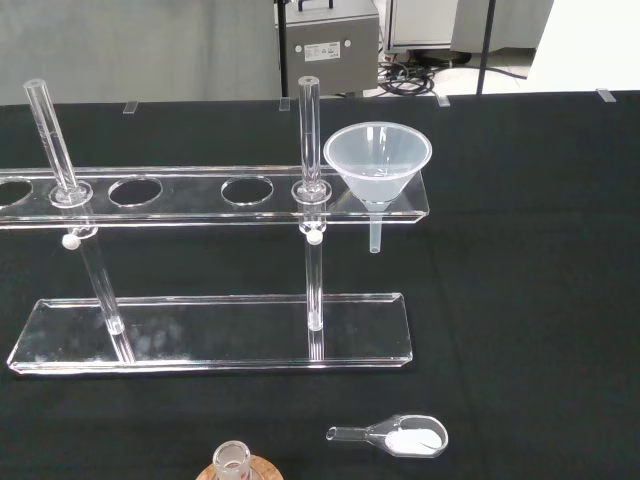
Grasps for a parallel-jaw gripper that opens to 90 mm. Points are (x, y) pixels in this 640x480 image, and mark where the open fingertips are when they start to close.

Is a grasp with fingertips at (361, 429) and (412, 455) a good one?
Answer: No

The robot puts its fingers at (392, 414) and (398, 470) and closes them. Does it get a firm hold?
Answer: Yes

